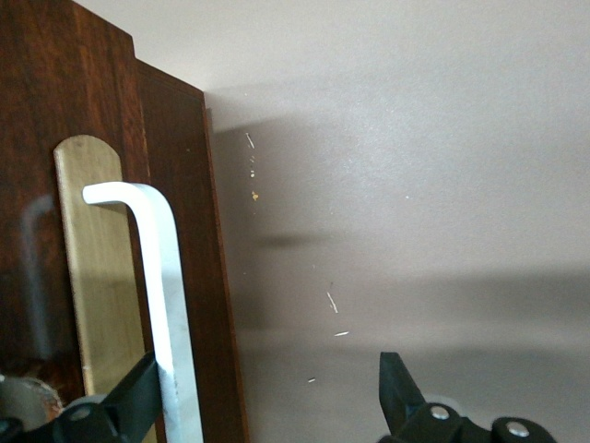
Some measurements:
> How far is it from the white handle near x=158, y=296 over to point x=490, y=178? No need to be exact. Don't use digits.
twenty-one centimetres
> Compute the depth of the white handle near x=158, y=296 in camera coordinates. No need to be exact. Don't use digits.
thirteen centimetres
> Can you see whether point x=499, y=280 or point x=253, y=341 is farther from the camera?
point x=253, y=341
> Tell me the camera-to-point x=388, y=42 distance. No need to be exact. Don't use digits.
twenty-four centimetres
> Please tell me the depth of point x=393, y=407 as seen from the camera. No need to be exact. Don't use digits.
thirteen centimetres
